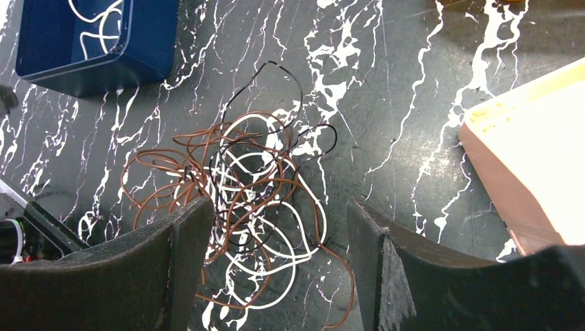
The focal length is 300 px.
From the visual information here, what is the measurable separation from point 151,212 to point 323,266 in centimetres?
19.0

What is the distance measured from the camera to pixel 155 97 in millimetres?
324

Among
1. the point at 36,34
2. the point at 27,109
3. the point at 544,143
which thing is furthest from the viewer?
the point at 27,109

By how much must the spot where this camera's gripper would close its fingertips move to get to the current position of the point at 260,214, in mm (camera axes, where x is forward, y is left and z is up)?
(104, 20, -21)

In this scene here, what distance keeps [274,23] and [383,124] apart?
14.0 centimetres

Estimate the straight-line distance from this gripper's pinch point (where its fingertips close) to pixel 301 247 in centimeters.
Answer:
9.8

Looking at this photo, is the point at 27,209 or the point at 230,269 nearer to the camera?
the point at 230,269

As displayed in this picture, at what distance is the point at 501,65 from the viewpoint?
0.633 ft

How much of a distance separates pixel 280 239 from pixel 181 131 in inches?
5.99

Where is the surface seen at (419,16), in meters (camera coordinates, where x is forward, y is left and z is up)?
(0.218, -0.093, 0.112)

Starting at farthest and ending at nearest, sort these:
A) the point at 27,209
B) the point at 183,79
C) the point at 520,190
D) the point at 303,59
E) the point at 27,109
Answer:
the point at 27,109
the point at 27,209
the point at 183,79
the point at 303,59
the point at 520,190

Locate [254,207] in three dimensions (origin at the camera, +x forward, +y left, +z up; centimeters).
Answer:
(25.3, 3.3, -3.3)

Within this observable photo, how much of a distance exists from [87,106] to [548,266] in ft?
1.495

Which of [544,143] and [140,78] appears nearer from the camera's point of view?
[544,143]

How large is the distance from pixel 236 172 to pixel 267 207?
45 millimetres

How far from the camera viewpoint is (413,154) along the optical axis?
20.9 cm

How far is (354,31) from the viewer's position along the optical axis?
9.36 inches

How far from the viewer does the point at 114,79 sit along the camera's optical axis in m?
0.324

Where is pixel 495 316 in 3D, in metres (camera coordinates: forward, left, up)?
(0.046, -0.032, -0.023)

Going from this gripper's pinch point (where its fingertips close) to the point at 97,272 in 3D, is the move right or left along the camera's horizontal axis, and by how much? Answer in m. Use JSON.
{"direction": "left", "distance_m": 0.033}

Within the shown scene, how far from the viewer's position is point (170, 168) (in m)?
0.299

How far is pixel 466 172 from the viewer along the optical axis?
194mm

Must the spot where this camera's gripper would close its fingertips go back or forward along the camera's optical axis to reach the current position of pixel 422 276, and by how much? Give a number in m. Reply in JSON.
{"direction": "back", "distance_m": 0.086}

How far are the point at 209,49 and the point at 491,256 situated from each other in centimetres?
29.4

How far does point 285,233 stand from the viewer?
242 millimetres

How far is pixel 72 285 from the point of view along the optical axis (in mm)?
54
